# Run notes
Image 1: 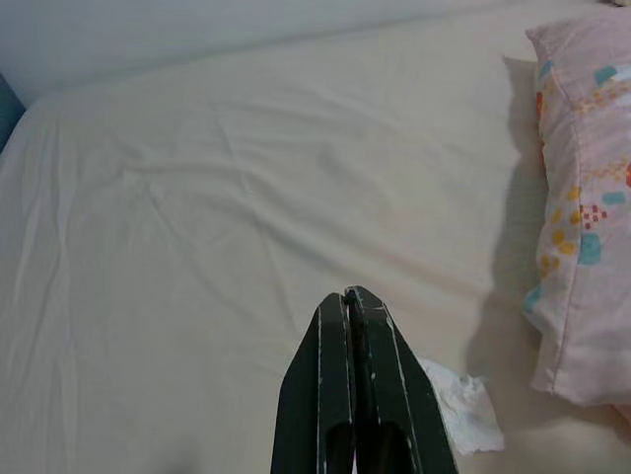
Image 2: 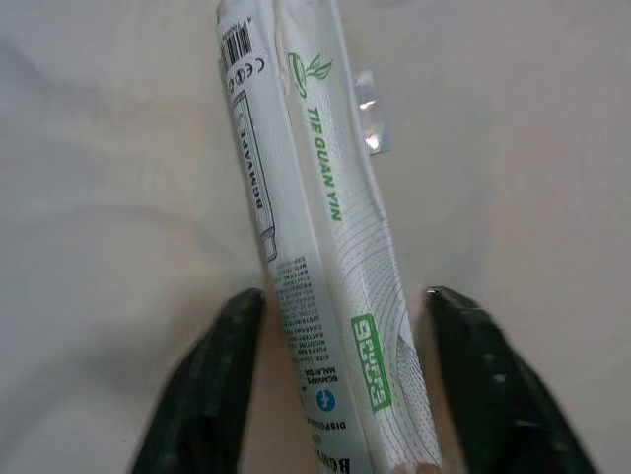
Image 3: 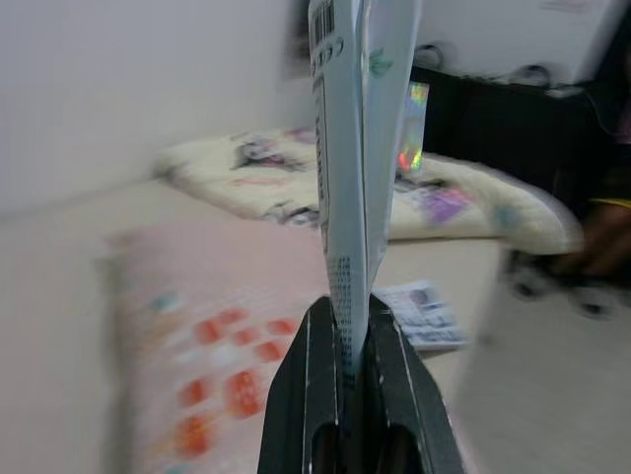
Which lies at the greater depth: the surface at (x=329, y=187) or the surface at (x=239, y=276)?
the surface at (x=239, y=276)
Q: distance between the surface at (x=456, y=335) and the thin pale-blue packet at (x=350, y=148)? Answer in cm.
approx. 73.5 centimetres
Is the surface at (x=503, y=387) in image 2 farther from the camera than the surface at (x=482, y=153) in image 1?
nope
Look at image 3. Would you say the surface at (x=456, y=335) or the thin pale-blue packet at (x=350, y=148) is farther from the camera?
the surface at (x=456, y=335)
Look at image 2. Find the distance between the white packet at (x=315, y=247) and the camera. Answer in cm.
approx. 9.3 centimetres
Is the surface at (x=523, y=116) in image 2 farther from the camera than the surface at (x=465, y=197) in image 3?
nope
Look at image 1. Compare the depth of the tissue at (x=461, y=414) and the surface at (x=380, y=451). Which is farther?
the tissue at (x=461, y=414)
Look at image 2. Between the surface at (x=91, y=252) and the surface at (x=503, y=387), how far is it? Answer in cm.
approx. 11.1 centimetres
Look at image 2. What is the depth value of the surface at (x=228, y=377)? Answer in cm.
approx. 7.7 centimetres
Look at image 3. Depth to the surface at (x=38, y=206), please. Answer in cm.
approx. 83.6 centimetres
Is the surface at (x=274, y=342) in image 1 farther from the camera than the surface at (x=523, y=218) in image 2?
yep
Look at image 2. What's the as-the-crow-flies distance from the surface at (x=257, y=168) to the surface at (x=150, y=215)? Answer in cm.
approx. 3.7 centimetres
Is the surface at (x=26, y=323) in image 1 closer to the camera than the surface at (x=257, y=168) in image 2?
nope
